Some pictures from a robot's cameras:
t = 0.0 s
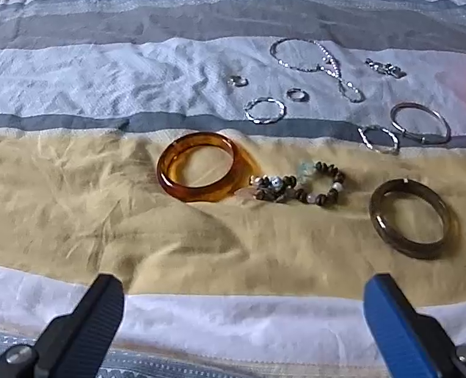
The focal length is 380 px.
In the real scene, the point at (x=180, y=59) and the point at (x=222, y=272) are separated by 11.9 in, point to point.
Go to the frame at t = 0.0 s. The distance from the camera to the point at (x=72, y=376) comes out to 2.9 in.
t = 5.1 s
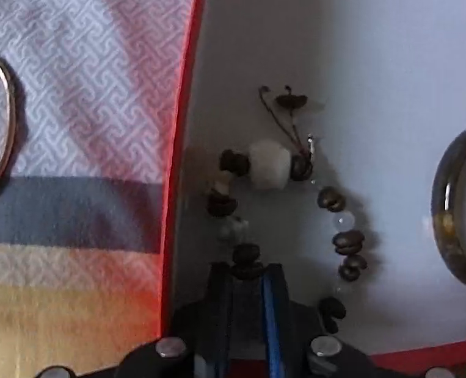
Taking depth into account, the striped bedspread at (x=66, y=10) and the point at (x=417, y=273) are 6.6 in apart.
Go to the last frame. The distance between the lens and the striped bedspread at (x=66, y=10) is 4.9 in.
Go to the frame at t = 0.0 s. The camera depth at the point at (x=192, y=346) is 8.5 in.
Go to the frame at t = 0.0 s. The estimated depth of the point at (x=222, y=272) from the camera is 10.1 in.
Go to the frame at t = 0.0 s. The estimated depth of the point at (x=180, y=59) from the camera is 17.8 in.
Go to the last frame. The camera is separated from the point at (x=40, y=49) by 4.6 in.
